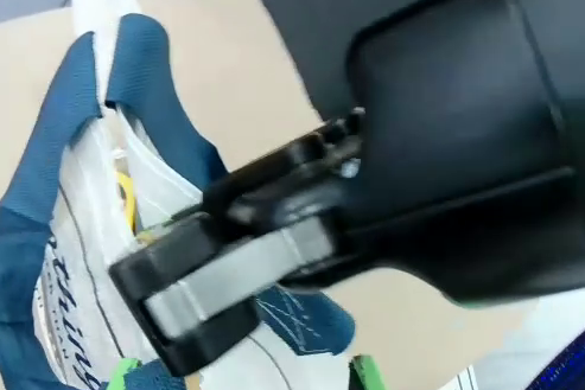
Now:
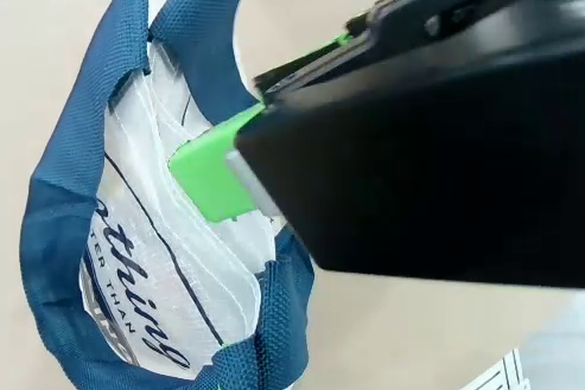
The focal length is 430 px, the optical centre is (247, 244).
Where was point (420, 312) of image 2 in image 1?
[370, 337]
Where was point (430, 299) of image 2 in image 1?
[379, 324]
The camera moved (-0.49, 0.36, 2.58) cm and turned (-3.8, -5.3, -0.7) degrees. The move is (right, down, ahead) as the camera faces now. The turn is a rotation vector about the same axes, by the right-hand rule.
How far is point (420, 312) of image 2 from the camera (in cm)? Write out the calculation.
Match in image 1: (370, 337)
Lens distortion: too large to triangulate
Estimated depth ≈ 44.4 cm
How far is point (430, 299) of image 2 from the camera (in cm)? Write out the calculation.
Match in image 1: (379, 324)
Lens distortion: too large to triangulate
Estimated depth ≈ 44.9 cm
